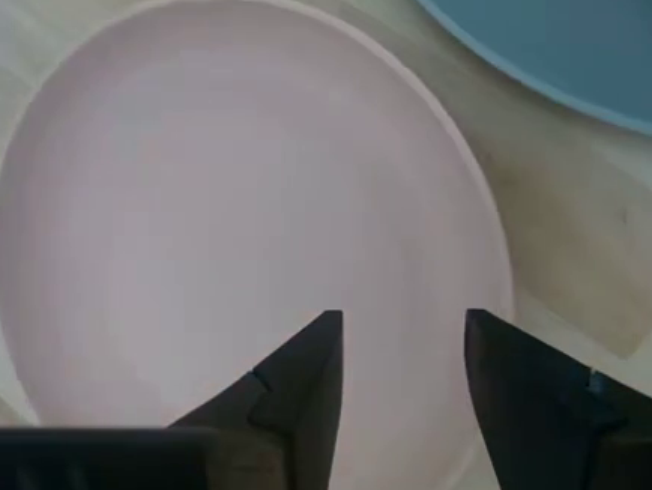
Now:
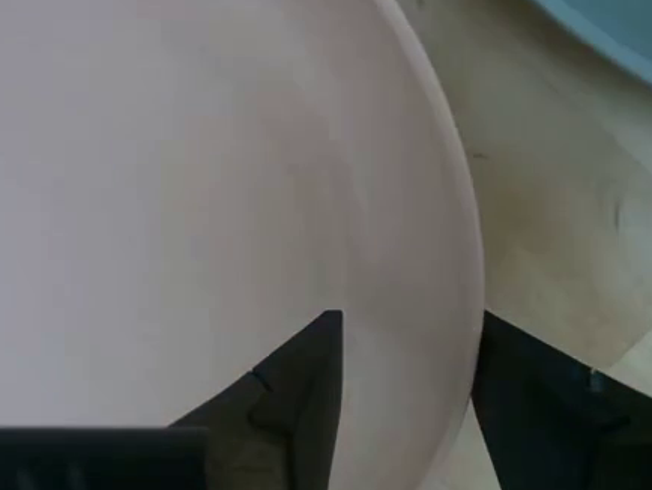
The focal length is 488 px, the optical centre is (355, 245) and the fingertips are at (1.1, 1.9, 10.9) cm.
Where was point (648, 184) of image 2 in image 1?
[646, 194]
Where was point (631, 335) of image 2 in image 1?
out of view
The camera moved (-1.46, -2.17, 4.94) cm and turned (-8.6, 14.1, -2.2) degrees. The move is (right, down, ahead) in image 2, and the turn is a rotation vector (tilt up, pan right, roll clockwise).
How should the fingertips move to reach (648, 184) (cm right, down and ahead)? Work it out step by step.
Match in image 1: (646, 194)
Lens distortion: small
Corrected for the turn = (646, 194) rotated by (8.6, -14.1, 2.2) degrees = (509, 136)
Shift in x = 509 - 648 = -139 px
Pixels from centre = 509 - 355 = 154 px
Depth = (focal length * move right - pixels from centre * move ahead) / shift = (488 * (-1.46) - 154 * 4.94) / (-139) = (-712.48 - 760.76) / (-139) = -1473.24 / (-139) = 10.6 cm
Right of the camera = (x - centre x) * depth / focal length = (648 - 355) * 10.6 / 488 = 6.4 cm
Down from the camera = (y - centre y) * depth / focal length = (184 - 245) * 10.6 / 488 = -1.3 cm
Offset = (right, down, depth) - fingertips = (6.4, -1.3, 10.6) - (1.1, 1.9, 10.9) = (5.3, -3.2, -0.3) cm
Would the fingertips close on that exact spot? no
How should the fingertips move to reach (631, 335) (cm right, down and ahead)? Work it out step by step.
Match in image 1: out of view, so can't triangulate
Depth by eye: about 11.7 cm
Right of the camera = (x - centre x) * depth / focal length = (631 - 355) * 11.7 / 488 = 6.6 cm
Down from the camera = (y - centre y) * depth / focal length = (335 - 245) * 11.7 / 488 = 2.2 cm
Offset = (right, down, depth) - fingertips = (6.6, 2.2, 11.7) - (1.1, 1.9, 10.9) = (5.5, 0.3, 0.8) cm
Would the fingertips close on that exact spot? no
